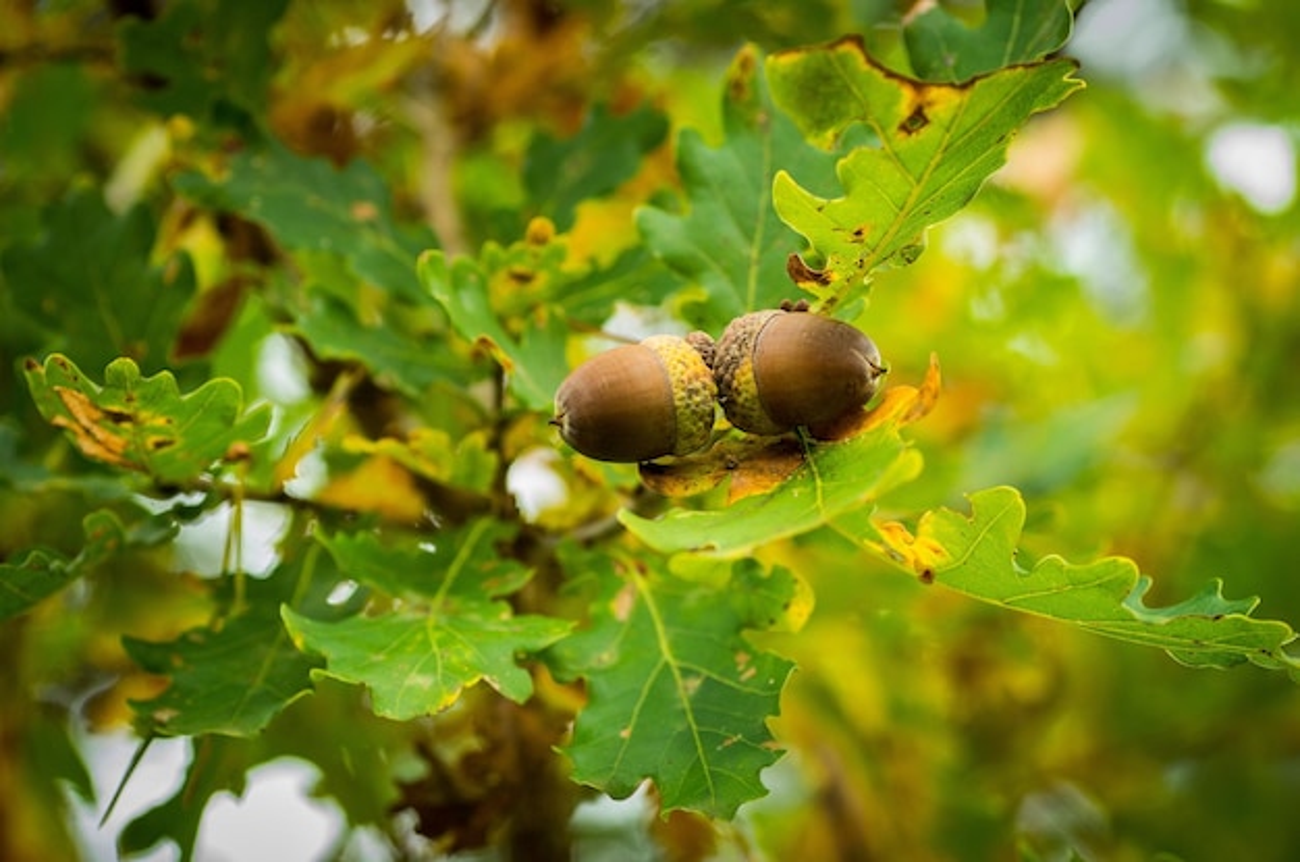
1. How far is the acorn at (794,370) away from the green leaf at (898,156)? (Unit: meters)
I get 0.037 m.
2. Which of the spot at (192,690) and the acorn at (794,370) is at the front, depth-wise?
Pretty sure it's the acorn at (794,370).
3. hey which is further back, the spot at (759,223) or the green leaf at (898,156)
The spot at (759,223) lies farther out.
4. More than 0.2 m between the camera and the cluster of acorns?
yes
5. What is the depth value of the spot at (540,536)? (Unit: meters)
Roughly 0.388 m from the viewpoint.
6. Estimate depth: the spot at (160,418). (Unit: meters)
The spot at (160,418) sits about 0.338 m away.
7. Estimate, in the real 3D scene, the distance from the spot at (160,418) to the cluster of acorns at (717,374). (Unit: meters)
About 0.096 m, straight-line.
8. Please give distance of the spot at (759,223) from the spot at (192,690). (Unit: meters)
It's about 0.131 m.
